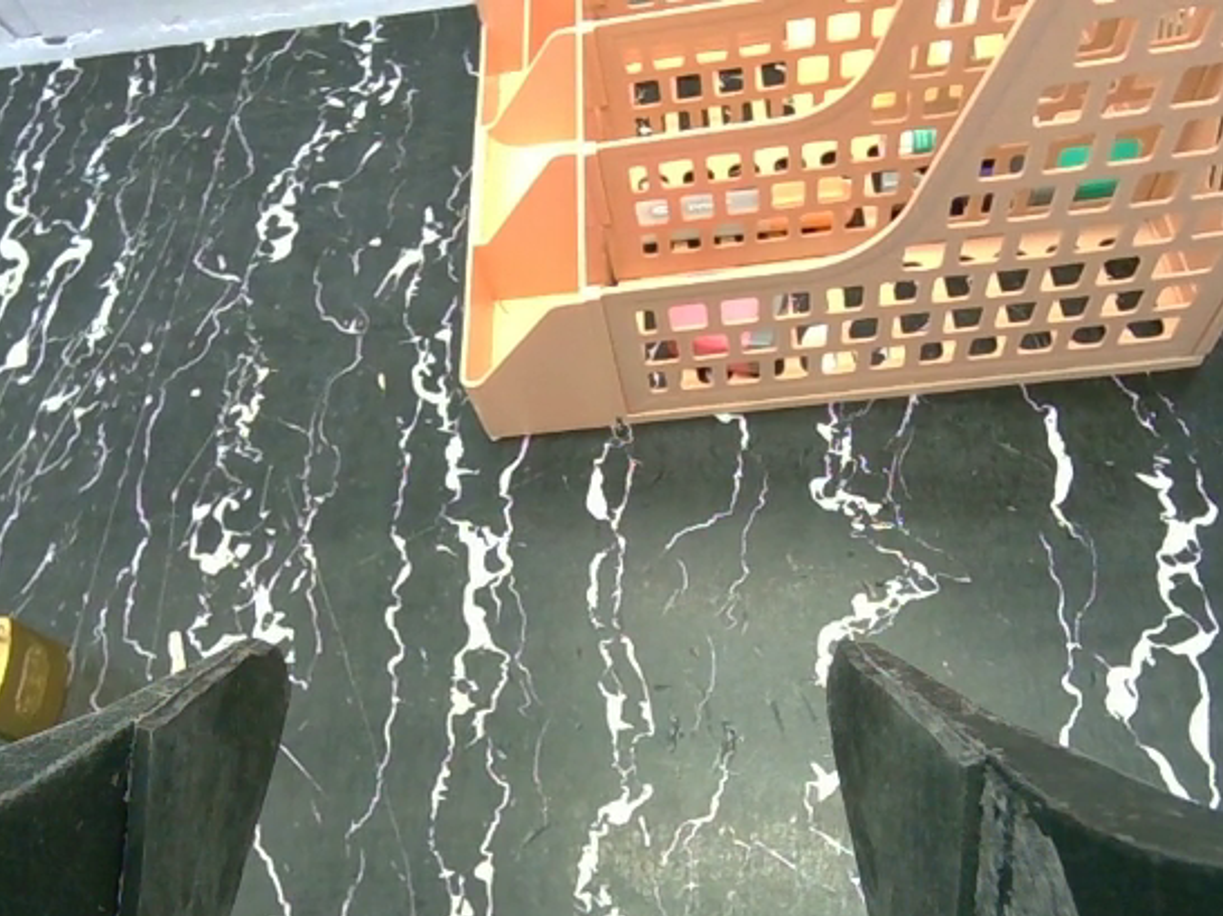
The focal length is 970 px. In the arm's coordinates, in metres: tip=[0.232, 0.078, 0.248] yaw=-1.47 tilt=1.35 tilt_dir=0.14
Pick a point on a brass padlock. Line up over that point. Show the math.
Brass padlock: at (10, 699)
Spot straight below the gripper: (693, 884)
Gap right in the picture ≈ -0.281 m
Gap up in the picture ≈ 0.078 m
Picture right, in the arm's axes = (cos(yaw), sin(yaw)) = (cos(-1.47), sin(-1.47)) = (0.101, -0.995)
Picture up, in the arm's axes = (-sin(yaw), cos(yaw)) = (0.995, 0.101)
Move = gap right × picture right + gap up × picture up = -0.281 × (0.101, -0.995) + 0.078 × (0.995, 0.101) = (0.049, 0.287) m
Target = tip + move = (0.232, 0.078) + (0.049, 0.287) = (0.281, 0.365) m
Distance to move = √(0.049² + 0.287²) = 0.291 m
Lined up before moving (within 0.02 m)? 0.291 ≥ 0.02, so no
